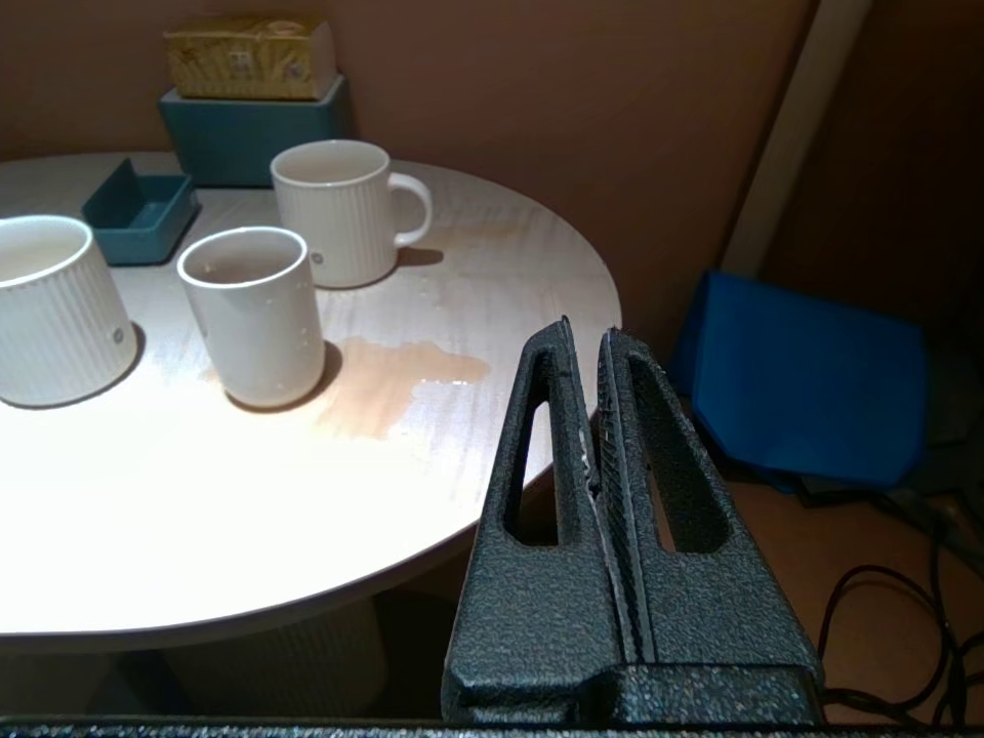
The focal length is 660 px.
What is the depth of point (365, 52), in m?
0.719
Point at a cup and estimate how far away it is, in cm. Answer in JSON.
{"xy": [318, 213], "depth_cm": 51.4}
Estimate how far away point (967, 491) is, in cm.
77.6
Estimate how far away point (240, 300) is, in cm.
37.8
